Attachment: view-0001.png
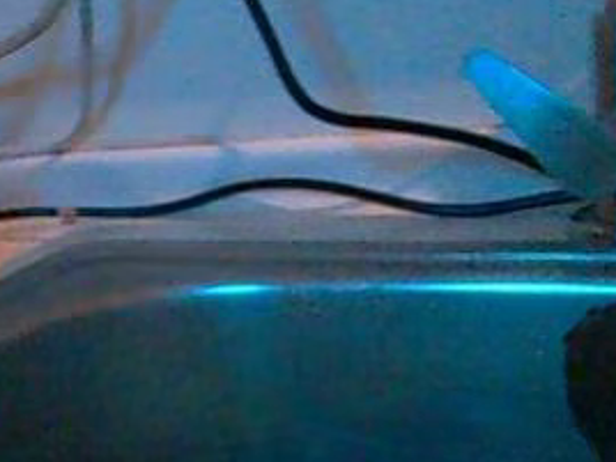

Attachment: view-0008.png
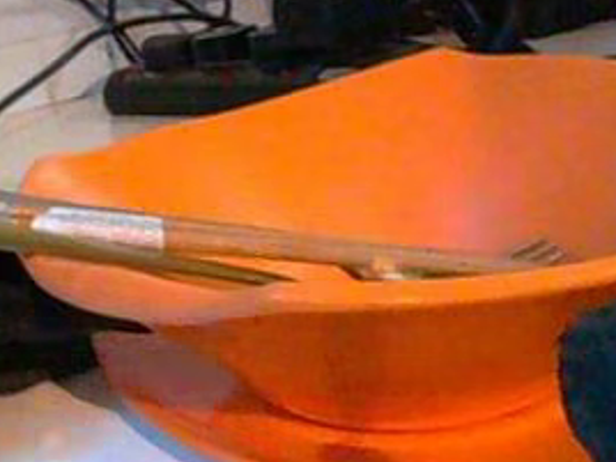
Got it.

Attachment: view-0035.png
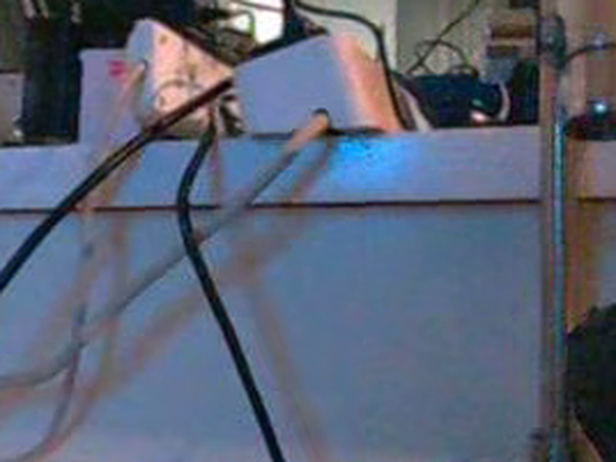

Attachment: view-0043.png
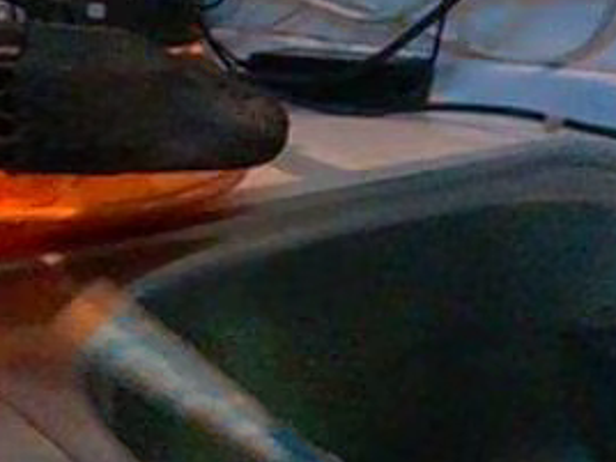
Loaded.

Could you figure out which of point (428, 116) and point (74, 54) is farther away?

point (428, 116)

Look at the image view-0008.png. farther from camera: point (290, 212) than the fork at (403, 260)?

yes

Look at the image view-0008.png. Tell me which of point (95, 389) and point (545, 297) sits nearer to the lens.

point (545, 297)

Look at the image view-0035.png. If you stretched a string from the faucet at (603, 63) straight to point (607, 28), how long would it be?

approx. 1.0cm

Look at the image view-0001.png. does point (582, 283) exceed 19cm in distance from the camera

yes

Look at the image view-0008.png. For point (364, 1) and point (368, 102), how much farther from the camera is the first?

approx. 22.8cm

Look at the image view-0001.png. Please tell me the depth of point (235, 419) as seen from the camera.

approx. 41.1cm

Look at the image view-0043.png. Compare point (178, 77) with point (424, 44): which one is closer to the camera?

point (178, 77)

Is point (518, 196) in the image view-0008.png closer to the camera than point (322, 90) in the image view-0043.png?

yes

